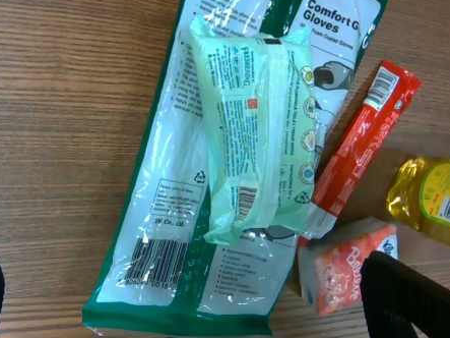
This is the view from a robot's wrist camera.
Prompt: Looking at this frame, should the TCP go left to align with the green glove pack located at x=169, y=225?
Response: Yes

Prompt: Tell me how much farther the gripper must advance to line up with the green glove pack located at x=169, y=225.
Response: Depth-wise, along the approach, the green glove pack located at x=169, y=225 lies in front of the fingers by 9.4 cm.

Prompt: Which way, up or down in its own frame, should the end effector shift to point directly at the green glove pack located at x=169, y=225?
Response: In gripper coordinates, the vertical direction toward the green glove pack located at x=169, y=225 is down.

